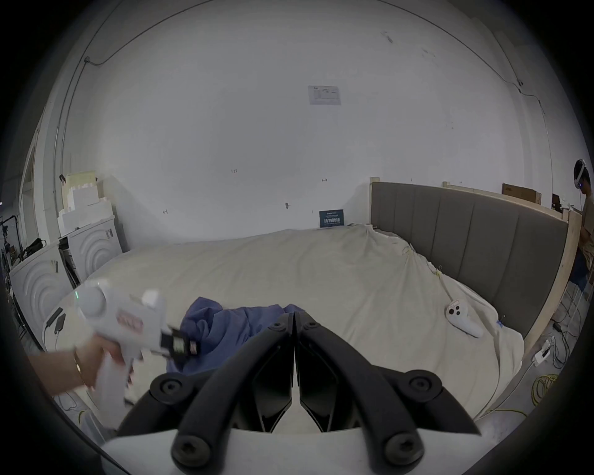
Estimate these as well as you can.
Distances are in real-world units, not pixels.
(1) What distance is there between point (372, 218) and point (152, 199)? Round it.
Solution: 169 cm
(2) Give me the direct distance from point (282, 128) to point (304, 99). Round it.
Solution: 27 cm
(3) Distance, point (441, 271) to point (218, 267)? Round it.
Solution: 91 cm
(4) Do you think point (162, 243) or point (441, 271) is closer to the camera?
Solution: point (441, 271)
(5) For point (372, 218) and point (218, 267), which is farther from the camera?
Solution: point (372, 218)
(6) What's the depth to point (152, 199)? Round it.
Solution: 110 cm
